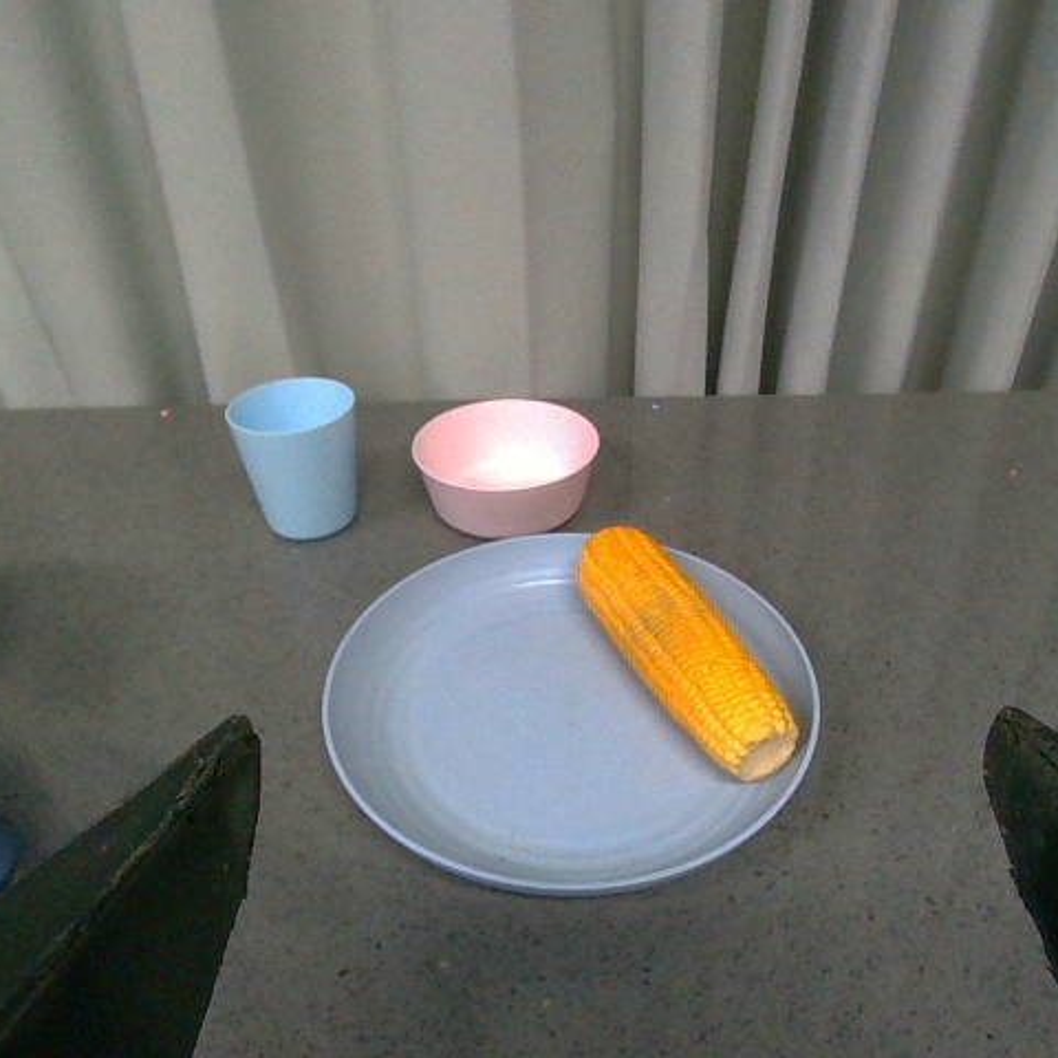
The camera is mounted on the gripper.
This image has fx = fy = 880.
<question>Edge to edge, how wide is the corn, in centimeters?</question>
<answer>4.7</answer>
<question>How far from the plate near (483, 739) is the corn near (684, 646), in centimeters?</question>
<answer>10.2</answer>
